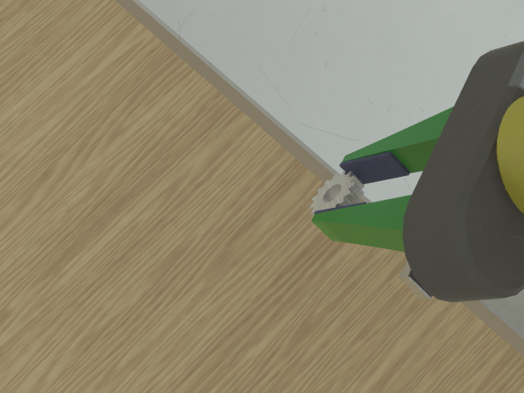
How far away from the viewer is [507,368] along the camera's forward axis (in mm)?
1406

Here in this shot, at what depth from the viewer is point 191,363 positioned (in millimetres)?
1412

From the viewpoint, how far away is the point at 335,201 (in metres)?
0.589

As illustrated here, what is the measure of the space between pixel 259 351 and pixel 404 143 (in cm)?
87.6

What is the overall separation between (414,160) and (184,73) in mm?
998

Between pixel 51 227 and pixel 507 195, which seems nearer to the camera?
pixel 507 195

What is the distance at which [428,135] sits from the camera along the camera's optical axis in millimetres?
558

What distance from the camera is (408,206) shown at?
495mm

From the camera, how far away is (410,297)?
4.715ft

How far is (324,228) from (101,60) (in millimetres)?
1019

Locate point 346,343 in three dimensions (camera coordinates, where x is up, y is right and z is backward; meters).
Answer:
(-0.175, 0.101, -1.418)

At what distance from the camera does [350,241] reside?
1.891 feet

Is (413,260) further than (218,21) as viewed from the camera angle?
No

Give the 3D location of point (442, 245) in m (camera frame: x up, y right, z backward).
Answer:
(-0.019, 0.072, -0.475)

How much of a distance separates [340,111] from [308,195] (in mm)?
771

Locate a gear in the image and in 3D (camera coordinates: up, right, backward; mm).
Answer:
[338, 192], at (2, 39, -604)

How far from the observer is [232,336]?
4.668ft

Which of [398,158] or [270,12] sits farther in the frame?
[270,12]
